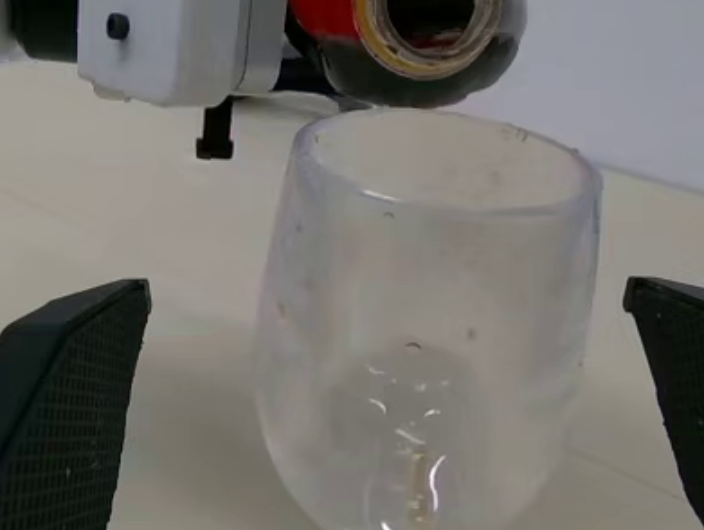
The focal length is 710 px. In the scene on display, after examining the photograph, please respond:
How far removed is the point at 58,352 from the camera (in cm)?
7.1

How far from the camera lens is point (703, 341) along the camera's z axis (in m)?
0.09

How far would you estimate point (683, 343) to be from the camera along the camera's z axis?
3.60 inches

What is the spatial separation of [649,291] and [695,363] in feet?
0.05

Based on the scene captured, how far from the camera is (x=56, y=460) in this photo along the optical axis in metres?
0.07

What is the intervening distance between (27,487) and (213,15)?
11.8 cm

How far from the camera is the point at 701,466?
8.8 centimetres

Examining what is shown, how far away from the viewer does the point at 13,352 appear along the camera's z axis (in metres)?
0.07

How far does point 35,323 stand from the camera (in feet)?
0.25

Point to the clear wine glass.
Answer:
[420,343]

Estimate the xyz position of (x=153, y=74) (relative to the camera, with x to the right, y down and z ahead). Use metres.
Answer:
(-0.046, -0.044, 0.159)

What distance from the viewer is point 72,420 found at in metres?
0.07

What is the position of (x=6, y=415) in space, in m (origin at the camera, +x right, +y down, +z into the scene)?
(-0.031, 0.014, 0.063)
